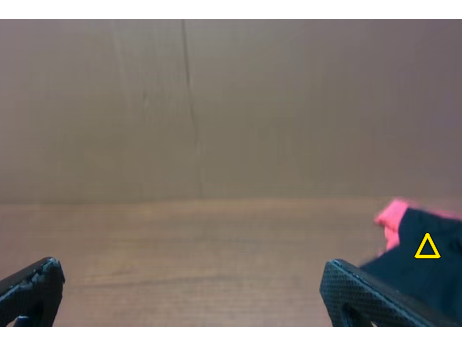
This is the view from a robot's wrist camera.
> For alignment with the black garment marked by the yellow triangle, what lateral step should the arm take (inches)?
13.0 in to the right
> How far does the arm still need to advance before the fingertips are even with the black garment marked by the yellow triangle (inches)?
9.5 in
